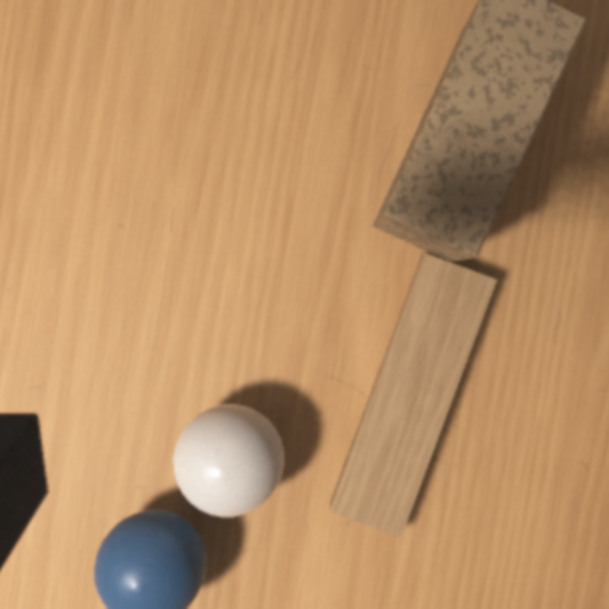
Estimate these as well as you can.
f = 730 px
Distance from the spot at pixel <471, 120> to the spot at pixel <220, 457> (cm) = 13.7
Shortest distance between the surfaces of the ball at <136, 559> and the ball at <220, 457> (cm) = 0.9
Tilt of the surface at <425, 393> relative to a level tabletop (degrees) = 0
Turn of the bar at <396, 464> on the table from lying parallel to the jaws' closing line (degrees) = 71
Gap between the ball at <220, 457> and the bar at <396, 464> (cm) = 2.3
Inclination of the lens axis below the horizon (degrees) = 88
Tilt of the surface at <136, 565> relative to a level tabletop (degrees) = 23
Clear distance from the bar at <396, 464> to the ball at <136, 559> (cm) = 4.8
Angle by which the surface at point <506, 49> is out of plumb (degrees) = 90
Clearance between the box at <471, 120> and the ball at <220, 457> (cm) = 8.1
